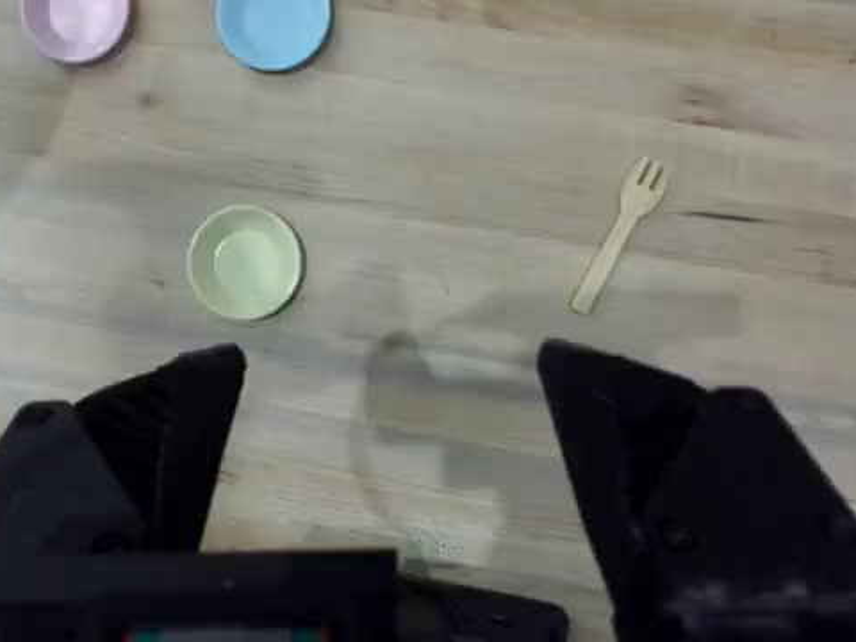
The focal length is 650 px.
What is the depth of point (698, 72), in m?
0.435
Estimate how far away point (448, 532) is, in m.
0.445
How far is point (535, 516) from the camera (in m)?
0.440
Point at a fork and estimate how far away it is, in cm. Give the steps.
Position in the image: (619, 232)
Edges: (581, 313), (657, 160)
Span in the image = sqrt((657 - 581)^2 + (313 - 160)^2) = 171 px
Actual span: about 11.4 cm
Depth = focal length * actual span / span in the image = 650 * 11.4 / 171 = 43.3 cm
